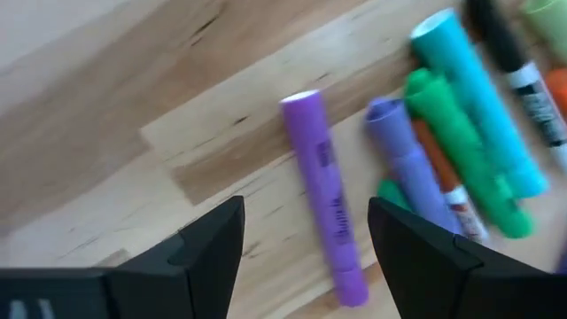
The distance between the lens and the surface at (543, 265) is 21.5 centimeters.
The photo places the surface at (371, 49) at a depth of 14.2 centimeters.
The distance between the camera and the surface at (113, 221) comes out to 14.0 centimeters.
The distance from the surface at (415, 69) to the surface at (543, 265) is 19.1 centimeters.
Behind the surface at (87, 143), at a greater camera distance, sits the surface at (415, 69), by 2.2 centimeters.
